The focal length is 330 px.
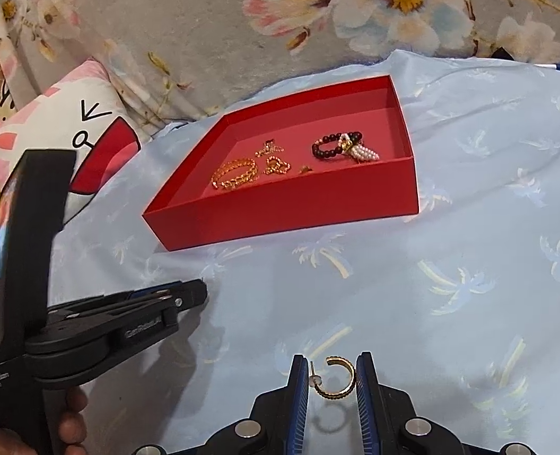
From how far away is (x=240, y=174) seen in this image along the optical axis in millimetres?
392

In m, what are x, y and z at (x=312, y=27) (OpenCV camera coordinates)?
(0.039, -0.350, 0.493)

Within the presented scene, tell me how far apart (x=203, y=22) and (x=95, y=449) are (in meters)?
0.634

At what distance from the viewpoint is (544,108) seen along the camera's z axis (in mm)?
287

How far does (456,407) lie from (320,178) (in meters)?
0.170

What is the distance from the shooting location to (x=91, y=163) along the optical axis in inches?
23.05

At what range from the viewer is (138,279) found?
30.2 cm

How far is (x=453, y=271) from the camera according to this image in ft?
0.594

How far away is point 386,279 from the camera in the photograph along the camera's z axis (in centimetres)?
19.6

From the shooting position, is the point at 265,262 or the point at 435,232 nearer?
the point at 435,232

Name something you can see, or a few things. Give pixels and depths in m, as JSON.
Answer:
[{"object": "grey floral blanket", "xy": [385, 8], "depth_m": 0.429}]

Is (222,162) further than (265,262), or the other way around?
(222,162)

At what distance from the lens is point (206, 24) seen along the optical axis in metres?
0.519

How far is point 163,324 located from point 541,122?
413mm

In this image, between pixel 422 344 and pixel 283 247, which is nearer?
pixel 422 344

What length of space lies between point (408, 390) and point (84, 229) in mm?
538

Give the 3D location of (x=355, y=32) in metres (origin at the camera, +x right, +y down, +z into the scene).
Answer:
(0.111, -0.340, 0.481)

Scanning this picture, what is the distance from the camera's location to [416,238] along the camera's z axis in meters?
0.214
